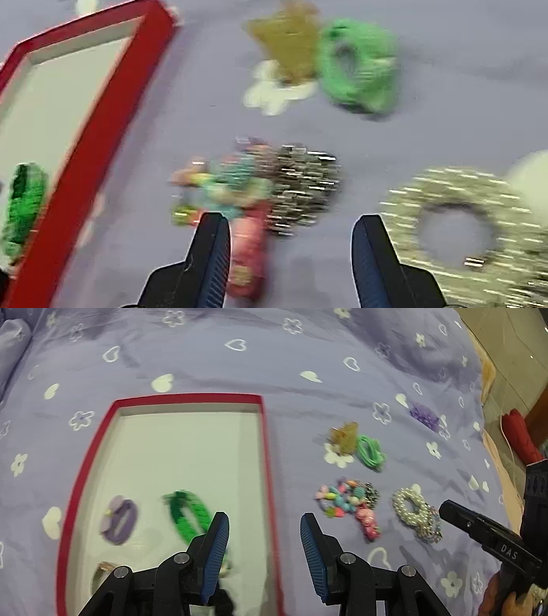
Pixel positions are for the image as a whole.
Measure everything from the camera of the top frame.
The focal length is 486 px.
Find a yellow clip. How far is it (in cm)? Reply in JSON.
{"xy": [285, 33], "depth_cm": 24.3}
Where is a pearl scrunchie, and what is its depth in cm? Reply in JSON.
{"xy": [461, 215], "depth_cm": 17.7}
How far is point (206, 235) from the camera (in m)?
0.109
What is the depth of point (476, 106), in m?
0.201
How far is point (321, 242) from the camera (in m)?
0.198
